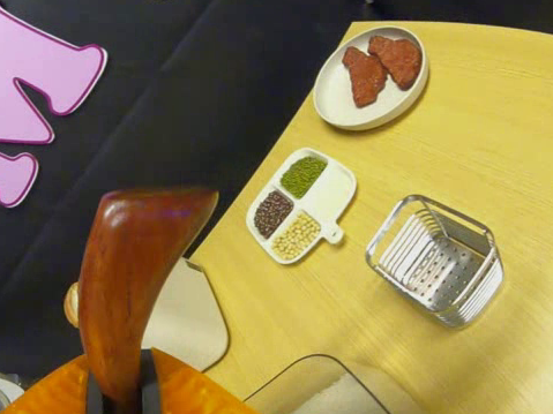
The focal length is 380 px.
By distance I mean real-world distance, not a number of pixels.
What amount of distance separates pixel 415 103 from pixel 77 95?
1.802 ft

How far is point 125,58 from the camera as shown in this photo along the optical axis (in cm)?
57.4

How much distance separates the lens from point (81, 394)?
9.4 cm

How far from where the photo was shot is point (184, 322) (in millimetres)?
421

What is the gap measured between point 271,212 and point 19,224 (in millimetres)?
473

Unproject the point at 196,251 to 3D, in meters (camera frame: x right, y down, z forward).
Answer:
(-0.144, 0.094, 0.671)

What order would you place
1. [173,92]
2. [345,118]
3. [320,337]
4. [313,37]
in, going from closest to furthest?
[320,337] < [345,118] < [173,92] < [313,37]

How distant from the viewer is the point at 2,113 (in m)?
0.494

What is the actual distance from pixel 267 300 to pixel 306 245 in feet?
0.327

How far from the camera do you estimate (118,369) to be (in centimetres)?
9.9

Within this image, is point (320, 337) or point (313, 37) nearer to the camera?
point (320, 337)

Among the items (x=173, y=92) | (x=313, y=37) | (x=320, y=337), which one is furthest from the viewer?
(x=313, y=37)

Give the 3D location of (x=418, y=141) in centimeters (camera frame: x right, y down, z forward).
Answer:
(18.8, -8.6, 44.2)

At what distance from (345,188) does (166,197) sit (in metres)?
0.417

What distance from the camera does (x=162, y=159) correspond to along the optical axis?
26.65 inches

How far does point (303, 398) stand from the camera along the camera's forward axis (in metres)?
0.373

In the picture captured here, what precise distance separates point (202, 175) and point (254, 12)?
0.401 metres

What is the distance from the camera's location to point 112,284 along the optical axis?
8.9 centimetres

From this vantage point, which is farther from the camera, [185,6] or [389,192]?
[185,6]

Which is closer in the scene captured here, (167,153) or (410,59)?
(410,59)

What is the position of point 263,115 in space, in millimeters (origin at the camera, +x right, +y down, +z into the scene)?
(-18, -209, 751)

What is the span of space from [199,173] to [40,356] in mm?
629

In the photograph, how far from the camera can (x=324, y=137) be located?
1.902 feet
